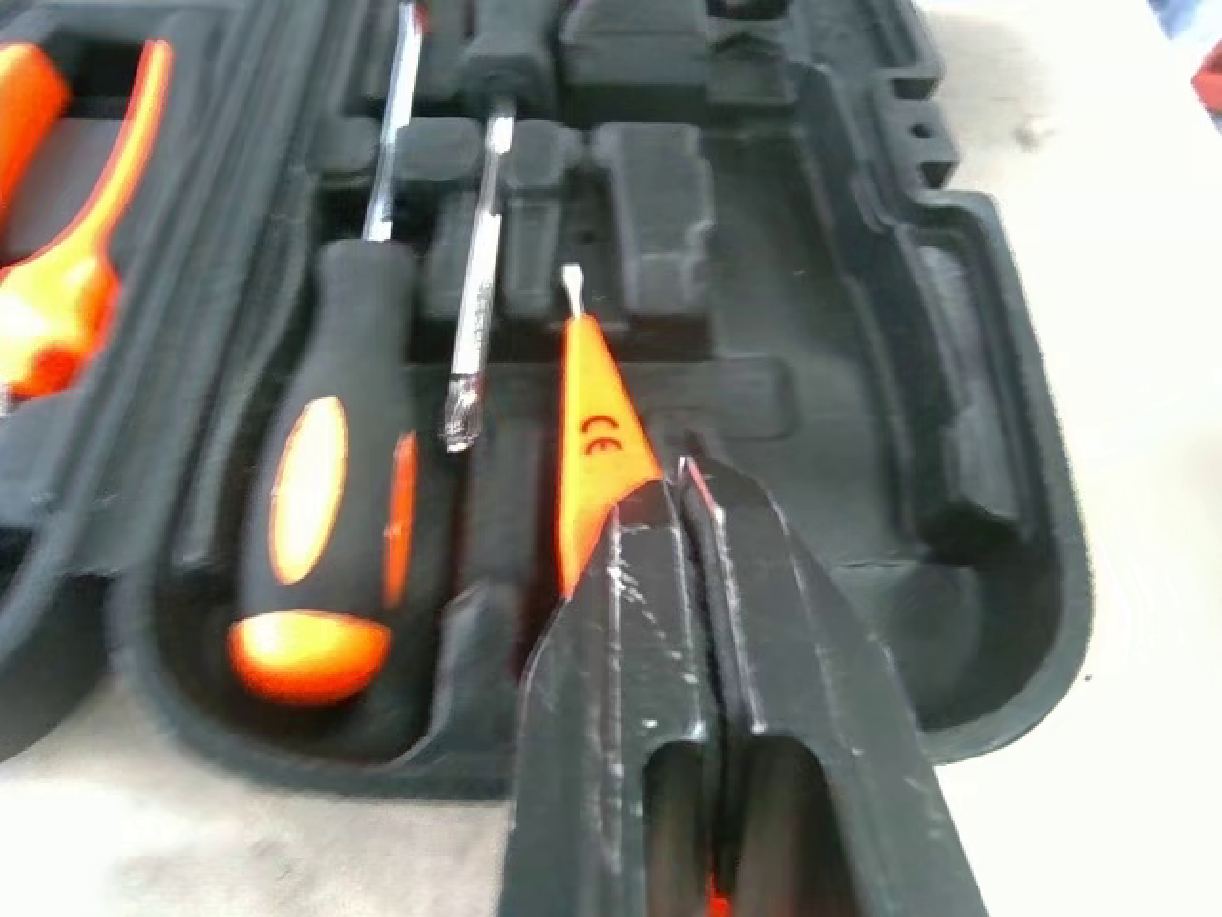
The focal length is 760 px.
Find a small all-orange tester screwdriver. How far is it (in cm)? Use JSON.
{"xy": [594, 438], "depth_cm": 10.6}
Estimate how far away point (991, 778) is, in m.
0.11
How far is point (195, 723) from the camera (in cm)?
9.0
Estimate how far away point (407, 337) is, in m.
0.13
